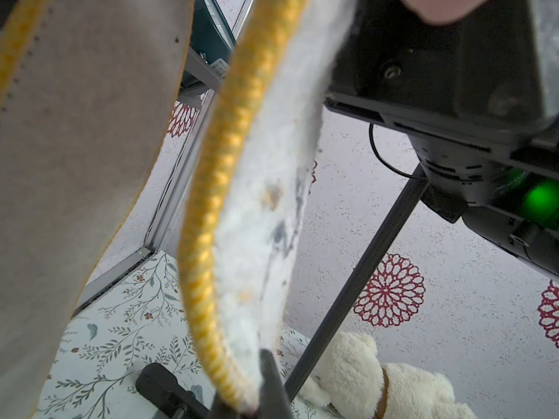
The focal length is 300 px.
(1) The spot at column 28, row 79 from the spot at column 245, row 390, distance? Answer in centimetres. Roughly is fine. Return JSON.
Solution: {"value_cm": 11}
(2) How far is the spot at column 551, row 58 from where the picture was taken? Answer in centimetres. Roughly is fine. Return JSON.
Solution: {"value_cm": 8}
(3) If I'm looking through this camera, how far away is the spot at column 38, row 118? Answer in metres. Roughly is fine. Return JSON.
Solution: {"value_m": 0.09}
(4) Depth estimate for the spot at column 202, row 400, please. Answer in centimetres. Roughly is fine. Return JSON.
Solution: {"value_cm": 39}
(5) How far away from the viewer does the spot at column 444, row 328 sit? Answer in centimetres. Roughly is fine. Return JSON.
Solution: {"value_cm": 73}
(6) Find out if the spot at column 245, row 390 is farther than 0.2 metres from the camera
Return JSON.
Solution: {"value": false}
